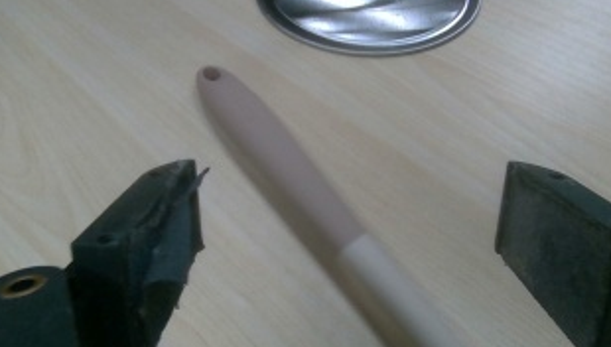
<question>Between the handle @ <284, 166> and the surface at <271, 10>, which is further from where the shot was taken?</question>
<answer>The surface at <271, 10>.</answer>
